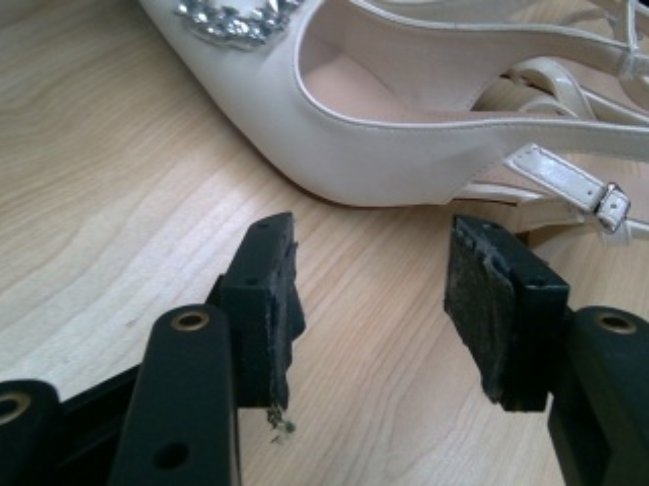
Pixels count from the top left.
the strap buckle seen at (611,205) camera distance	14.7 centimeters
nearer to lens (the point at (71,288) / the point at (408,345))	the point at (71,288)
the point at (250,320) depth estimate	7.4 centimeters
distant one of the point at (17,217), the point at (469,223)	the point at (17,217)
the point at (408,106) distance from lens	22.0 centimeters
camera depth of the point at (313,458)	13.9 centimeters
